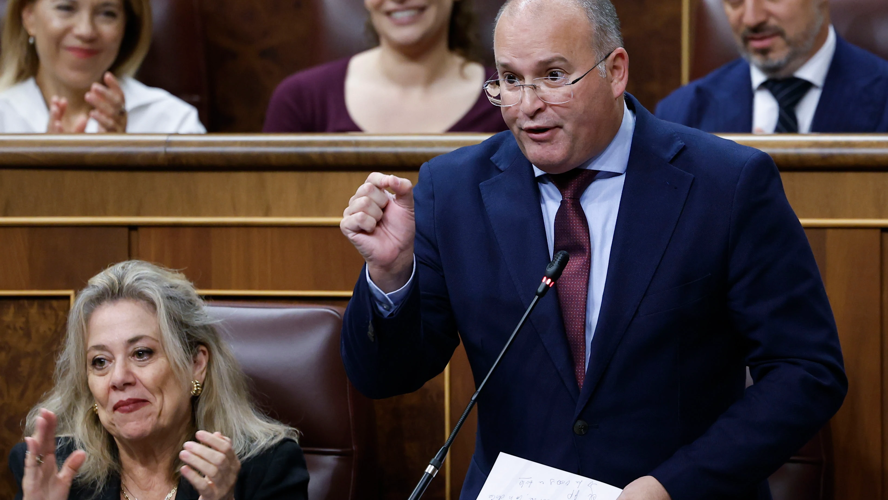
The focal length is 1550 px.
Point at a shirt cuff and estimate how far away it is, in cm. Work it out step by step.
Location: (390, 298)
Endpoints: (376, 307), (416, 269)
Apparent size = sqrt((416 - 376)^2 + (307 - 269)^2) = 55 px
Actual size ≈ 7.2 cm
Depth = focal length * actual size / apparent size = 1550 * 7.2 / 55 = 202.9 cm
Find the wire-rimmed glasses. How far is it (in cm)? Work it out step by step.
Location: (539, 85)
Endpoints: (488, 95), (615, 49)
Apparent size = sqrt((615 - 488)^2 + (95 - 49)^2) = 135 px
Actual size ≈ 18.1 cm
Depth = focal length * actual size / apparent size = 1550 * 18.1 / 135 = 207.8 cm
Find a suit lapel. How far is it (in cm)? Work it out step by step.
Location: (638, 235)
Endpoints: (577, 411), (665, 129)
Apparent size = sqrt((665 - 577)^2 + (411 - 129)^2) = 295 px
Actual size ≈ 40.0 cm
Depth = focal length * actual size / apparent size = 1550 * 40.0 / 295 = 210.2 cm
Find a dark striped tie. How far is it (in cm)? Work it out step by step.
Location: (577, 261)
Endpoints: (572, 170), (581, 387)
Apparent size = sqrt((581 - 572)^2 + (387 - 170)^2) = 217 px
Actual size ≈ 29.7 cm
Depth = focal length * actual size / apparent size = 1550 * 29.7 / 217 = 212.1 cm
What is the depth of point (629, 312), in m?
2.080
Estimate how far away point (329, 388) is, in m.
2.475
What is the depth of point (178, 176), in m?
2.706
